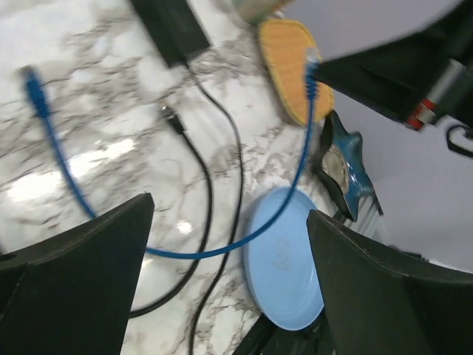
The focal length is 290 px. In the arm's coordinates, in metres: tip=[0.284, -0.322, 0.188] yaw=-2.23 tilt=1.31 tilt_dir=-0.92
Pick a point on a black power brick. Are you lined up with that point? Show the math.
Black power brick: pixel (174, 29)
Going straight down, the gripper lands at: (106, 245)
Gap right in the picture ≈ 0.024 m
Gap up in the picture ≈ 0.237 m
Picture right, in the arm's axes = (cos(yaw), sin(yaw)) = (cos(-2.23), sin(-2.23)) = (-0.612, -0.790)
Picture up, in the arm's axes = (-sin(yaw), cos(yaw)) = (0.790, -0.612)
Move = gap right × picture right + gap up × picture up = 0.024 × (-0.612, -0.790) + 0.237 × (0.790, -0.612) = (0.173, -0.164) m
New position = tip + move = (0.284, -0.322) + (0.173, -0.164) = (0.457, -0.486) m
Length of the move = √(0.173² + (-0.164)²) = 0.238 m
Lined up (within 0.02 m)? 0.238 ≥ 0.02, so no
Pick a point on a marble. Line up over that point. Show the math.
Marble: pixel (107, 78)
Going straight down, the gripper lands at: (106, 245)
Gap right in the picture ≈ -0.027 m
Gap up in the picture ≈ 0.167 m
Picture right, in the arm's axes = (cos(yaw), sin(yaw)) = (cos(-2.23), sin(-2.23)) = (-0.612, -0.790)
Picture up, in the arm's axes = (-sin(yaw), cos(yaw)) = (0.790, -0.612)
Move = gap right × picture right + gap up × picture up = -0.027 × (-0.612, -0.790) + 0.167 × (0.790, -0.612) = (0.148, -0.081) m
New position = tip + move = (0.284, -0.322) + (0.148, -0.081) = (0.432, -0.403) m
Length of the move = √(0.148² + (-0.081)²) = 0.169 m
Lined up already (within 0.02 m)? 0.169 ≥ 0.02, so no
